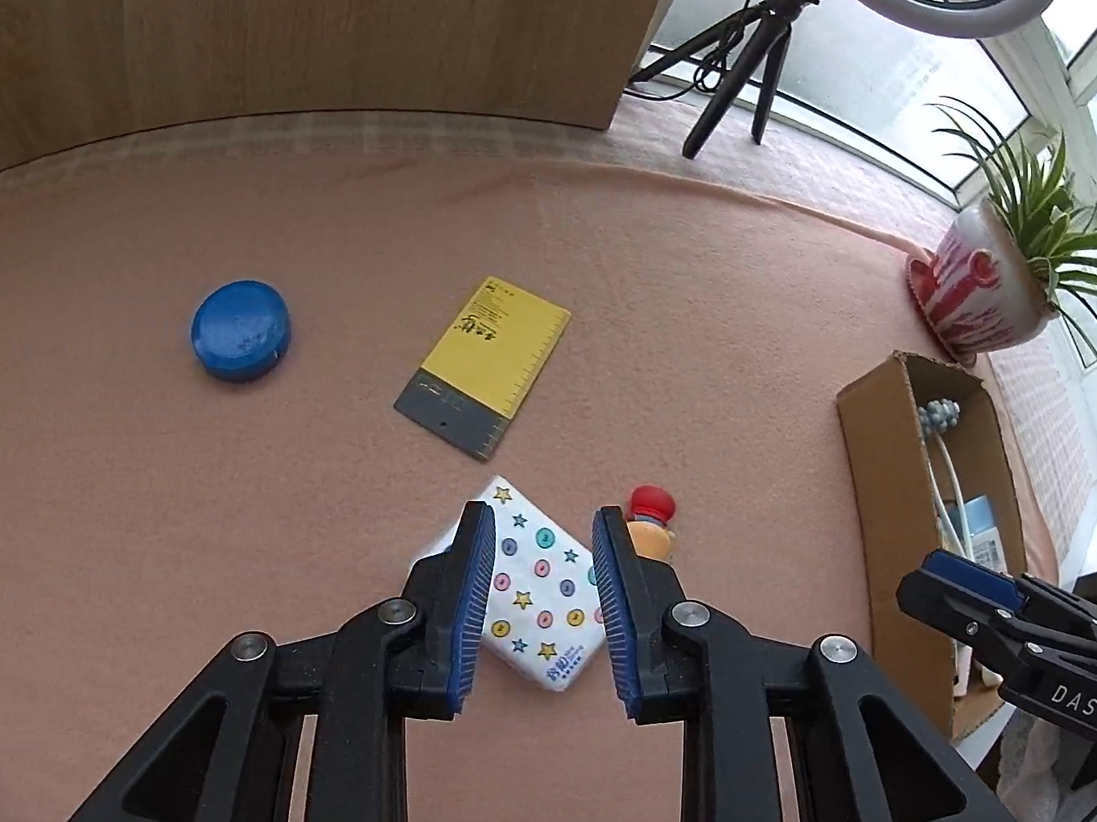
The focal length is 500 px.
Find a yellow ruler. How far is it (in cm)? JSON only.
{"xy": [476, 377], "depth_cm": 23.4}
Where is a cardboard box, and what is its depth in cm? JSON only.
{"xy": [878, 406], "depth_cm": 26.8}
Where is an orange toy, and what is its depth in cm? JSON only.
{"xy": [650, 504], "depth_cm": 22.0}
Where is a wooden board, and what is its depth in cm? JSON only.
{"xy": [534, 14], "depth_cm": 27.1}
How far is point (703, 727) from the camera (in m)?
0.05
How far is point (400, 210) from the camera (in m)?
0.27
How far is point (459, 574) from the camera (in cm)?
8.8
